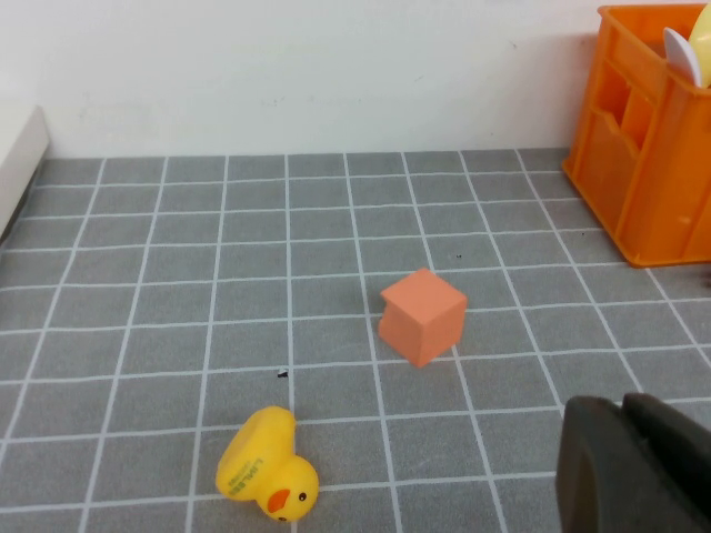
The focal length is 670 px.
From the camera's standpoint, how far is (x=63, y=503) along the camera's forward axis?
0.33 m

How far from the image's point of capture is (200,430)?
0.37 m

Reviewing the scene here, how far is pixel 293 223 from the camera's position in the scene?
1.698 feet

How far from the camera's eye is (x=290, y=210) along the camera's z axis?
532mm

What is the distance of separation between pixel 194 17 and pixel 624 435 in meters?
0.50

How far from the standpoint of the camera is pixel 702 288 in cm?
46.8

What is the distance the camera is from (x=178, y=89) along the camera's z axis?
55.0 cm

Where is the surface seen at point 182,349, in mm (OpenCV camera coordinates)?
(-104, 46, 415)

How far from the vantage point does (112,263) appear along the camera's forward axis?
476 millimetres

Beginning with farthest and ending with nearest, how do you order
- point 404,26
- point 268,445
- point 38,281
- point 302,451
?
point 404,26, point 38,281, point 302,451, point 268,445

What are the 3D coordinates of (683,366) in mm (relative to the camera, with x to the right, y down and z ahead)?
(203, 56, 413)

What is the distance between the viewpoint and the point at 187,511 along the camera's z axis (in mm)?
333

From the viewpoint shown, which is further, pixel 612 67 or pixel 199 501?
pixel 612 67

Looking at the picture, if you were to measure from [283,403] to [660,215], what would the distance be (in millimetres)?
275

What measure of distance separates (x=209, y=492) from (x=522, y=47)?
16.29 inches

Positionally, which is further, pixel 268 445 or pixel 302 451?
pixel 302 451

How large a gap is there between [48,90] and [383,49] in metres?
0.27

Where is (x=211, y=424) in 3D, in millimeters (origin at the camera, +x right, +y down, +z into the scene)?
(-77, 83, 372)

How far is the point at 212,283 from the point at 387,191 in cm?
17.3

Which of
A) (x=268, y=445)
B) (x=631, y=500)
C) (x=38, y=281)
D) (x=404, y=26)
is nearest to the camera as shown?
(x=631, y=500)

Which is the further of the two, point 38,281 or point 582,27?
point 582,27

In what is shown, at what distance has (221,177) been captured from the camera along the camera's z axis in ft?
1.86

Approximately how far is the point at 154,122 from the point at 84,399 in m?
0.27
